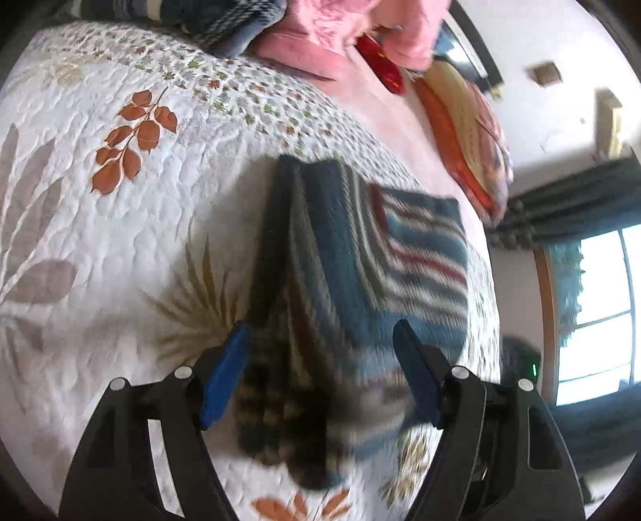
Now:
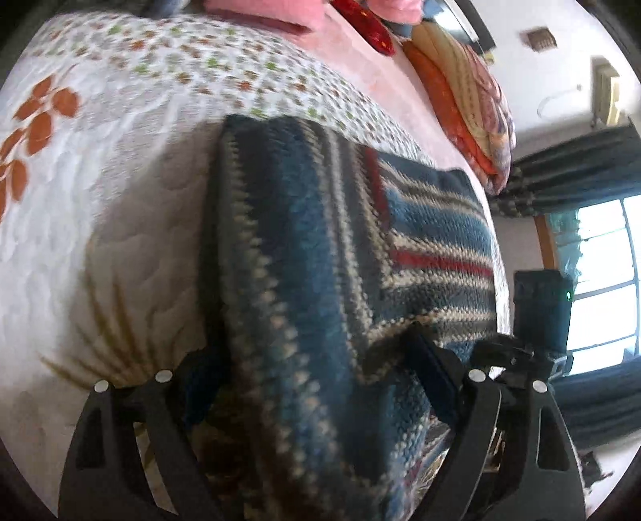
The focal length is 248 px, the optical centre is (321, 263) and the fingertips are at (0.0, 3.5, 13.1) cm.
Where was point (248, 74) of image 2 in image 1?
[292, 120]
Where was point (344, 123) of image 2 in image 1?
[357, 163]
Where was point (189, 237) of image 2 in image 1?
[254, 230]
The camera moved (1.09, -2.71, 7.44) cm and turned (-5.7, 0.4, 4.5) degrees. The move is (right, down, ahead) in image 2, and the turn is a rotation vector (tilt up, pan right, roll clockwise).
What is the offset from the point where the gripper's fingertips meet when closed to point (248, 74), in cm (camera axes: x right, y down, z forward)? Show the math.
Same point in image 1: (292, 120)
Lens distortion: too large to triangulate
Depth ≈ 15.0 cm
Right of the camera ≈ -5.9 cm
Down from the camera ≈ -15.3 cm
From the fingertips = (right, down, depth) - fingertips = (-5.9, -15.3, 15.0) - (0.0, 3.5, 13.1) = (-5.9, -18.8, 1.9) cm
Between the fingers? no
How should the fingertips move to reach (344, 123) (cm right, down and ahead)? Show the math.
Same point in image 1: (357, 163)
Lens distortion: too large to triangulate
Depth ≈ 21.8 cm
Right of the camera ≈ 2.3 cm
Down from the camera ≈ -13.9 cm
From the fingertips = (right, down, depth) - fingertips = (2.3, -13.9, 21.8) - (0.0, 3.5, 13.1) = (2.3, -17.4, 8.7) cm
Between the fingers? no
